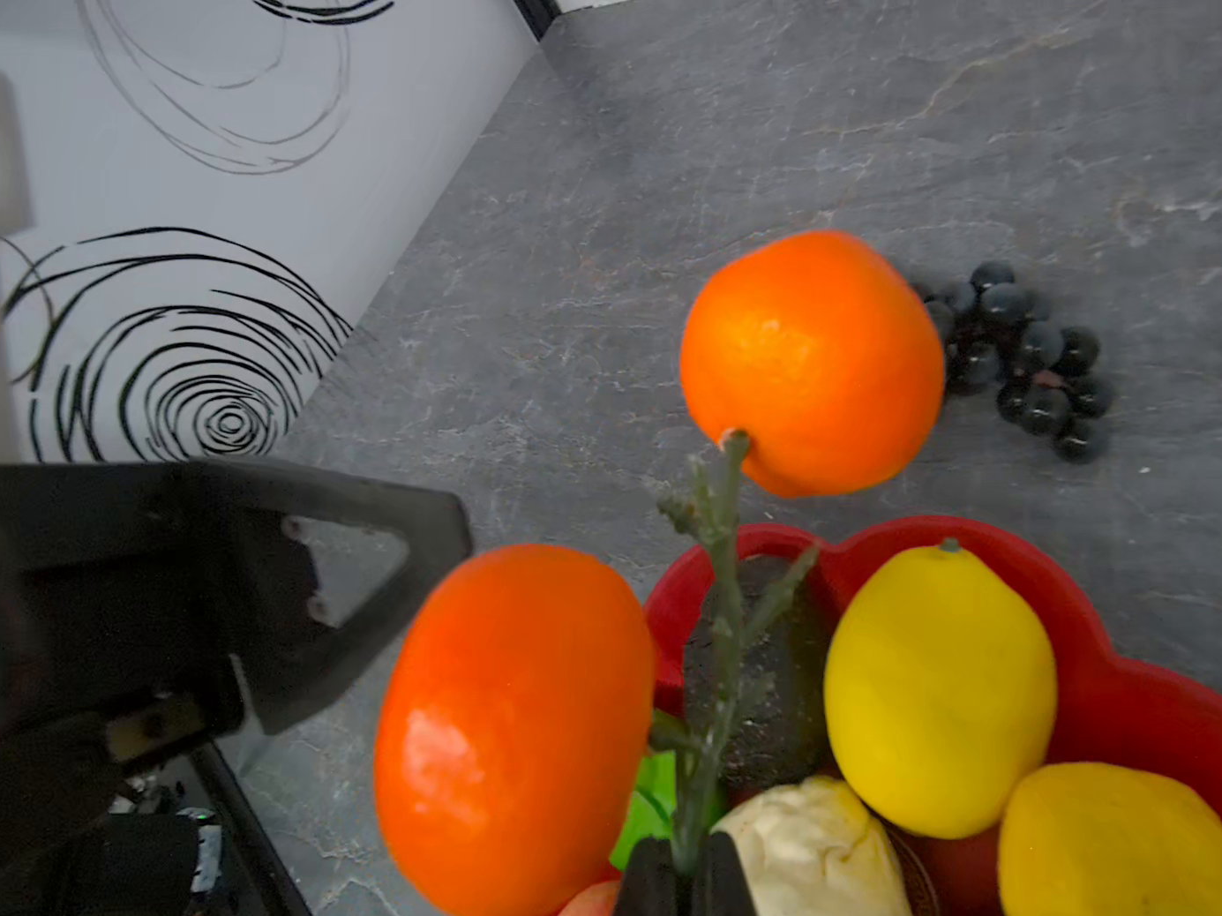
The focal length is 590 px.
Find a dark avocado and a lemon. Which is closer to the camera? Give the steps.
Dark avocado: pixel (777, 747), depth ≈ 19.9 cm
Lemon: pixel (941, 667), depth ≈ 16.5 cm
Compare the depths: 16.5 < 19.9
Closer: lemon
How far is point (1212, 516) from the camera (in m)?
0.212
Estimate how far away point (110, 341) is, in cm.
50.4
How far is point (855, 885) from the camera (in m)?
0.160
